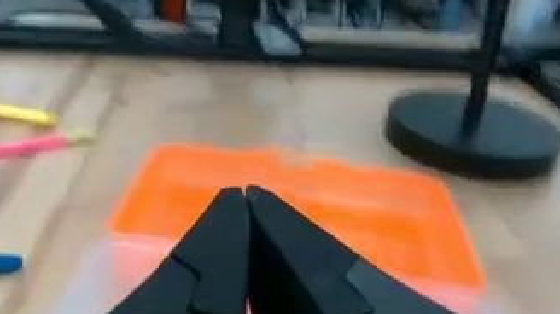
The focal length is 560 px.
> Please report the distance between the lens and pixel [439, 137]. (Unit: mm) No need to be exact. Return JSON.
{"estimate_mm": 518}
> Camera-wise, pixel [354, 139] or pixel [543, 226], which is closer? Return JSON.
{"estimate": "pixel [543, 226]"}
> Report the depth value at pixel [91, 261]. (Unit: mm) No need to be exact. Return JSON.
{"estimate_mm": 305}
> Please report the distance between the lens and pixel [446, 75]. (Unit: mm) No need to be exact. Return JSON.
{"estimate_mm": 748}
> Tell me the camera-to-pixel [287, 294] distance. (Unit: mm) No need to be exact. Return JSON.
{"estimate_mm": 77}
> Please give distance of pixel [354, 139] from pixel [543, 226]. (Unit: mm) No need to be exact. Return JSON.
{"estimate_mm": 172}
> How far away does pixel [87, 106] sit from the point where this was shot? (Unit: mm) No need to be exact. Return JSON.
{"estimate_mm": 554}
